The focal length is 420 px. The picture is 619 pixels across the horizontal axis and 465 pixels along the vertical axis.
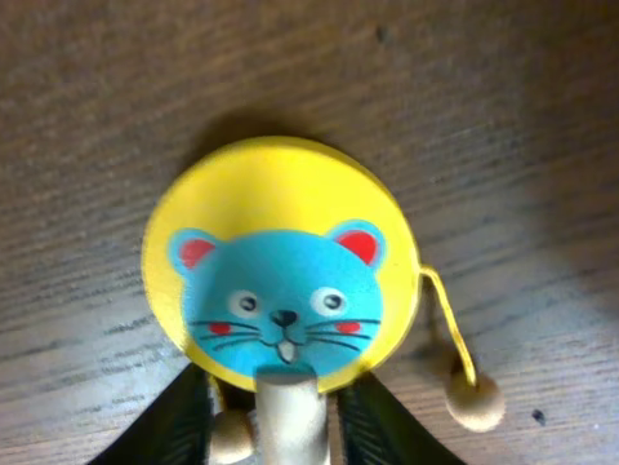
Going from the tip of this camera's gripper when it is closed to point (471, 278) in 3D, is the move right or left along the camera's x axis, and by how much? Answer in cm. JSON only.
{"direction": "right", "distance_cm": 4.1}

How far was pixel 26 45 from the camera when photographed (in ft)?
0.224

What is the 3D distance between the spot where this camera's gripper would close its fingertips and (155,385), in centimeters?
3.0

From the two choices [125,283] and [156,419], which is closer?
[156,419]

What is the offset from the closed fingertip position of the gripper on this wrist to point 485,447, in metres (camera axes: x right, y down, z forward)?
(0.052, 0.020, 0.013)

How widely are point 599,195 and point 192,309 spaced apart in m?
0.078

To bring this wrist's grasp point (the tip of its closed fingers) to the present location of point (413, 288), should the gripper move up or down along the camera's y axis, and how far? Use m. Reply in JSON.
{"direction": "up", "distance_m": 0.024}

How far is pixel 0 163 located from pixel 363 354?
7.9 centimetres

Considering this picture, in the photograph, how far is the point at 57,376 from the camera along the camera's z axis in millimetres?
99

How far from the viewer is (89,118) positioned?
2.89 inches

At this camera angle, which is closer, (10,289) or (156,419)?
(156,419)

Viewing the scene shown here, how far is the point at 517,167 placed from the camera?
0.254 ft

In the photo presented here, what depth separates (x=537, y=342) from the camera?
9.3cm

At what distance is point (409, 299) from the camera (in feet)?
0.253

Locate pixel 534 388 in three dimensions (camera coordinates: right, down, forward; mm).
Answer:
(51, 36, 99)

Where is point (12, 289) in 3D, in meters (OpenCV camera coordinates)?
(-0.067, 0.013, 0.089)

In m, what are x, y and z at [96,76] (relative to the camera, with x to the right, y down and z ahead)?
(-0.037, -0.027, 0.070)

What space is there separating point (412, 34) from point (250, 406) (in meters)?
0.084

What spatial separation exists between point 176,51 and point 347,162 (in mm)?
34

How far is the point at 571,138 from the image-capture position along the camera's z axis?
7.5 cm

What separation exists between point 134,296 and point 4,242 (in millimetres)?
30

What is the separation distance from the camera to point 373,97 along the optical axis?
0.237 feet

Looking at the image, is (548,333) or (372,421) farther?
(548,333)

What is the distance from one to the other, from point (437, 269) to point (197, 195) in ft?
0.161

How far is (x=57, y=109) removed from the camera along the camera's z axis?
73mm
